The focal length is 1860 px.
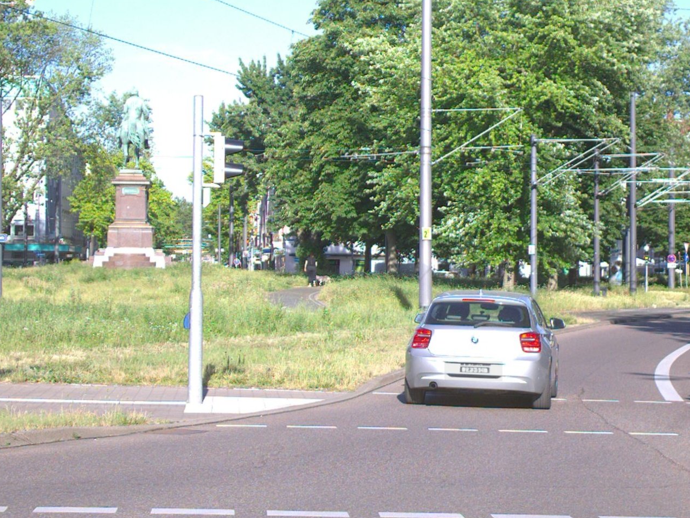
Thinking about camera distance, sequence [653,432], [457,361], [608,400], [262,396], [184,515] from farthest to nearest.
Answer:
[608,400]
[262,396]
[457,361]
[653,432]
[184,515]

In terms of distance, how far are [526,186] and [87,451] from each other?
6486cm

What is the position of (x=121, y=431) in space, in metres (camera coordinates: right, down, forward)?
(-2.08, 1.60, 17.30)

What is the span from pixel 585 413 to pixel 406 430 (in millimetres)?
4158

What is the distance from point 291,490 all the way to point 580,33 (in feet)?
215

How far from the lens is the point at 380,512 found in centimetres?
1181

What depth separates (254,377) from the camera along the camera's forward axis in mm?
24969

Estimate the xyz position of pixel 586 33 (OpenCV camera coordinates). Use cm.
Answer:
(999, -924, 7685)

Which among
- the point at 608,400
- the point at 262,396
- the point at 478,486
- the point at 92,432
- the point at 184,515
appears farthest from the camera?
the point at 608,400

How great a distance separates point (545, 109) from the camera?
260 feet

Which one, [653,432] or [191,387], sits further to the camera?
[191,387]

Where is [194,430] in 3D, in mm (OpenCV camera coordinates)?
(-1465, 1659, 18046)

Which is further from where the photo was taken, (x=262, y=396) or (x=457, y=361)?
(x=262, y=396)

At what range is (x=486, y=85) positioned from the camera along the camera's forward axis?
7785cm

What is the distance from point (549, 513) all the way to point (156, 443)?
18.0 ft

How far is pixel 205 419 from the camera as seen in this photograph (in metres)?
19.3

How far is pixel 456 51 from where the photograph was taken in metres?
78.4

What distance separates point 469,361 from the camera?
21.4m

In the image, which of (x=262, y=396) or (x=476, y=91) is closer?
(x=262, y=396)

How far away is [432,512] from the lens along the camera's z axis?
1184 centimetres

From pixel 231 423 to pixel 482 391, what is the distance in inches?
146

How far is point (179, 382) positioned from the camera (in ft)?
81.7

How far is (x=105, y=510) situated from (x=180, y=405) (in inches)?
371
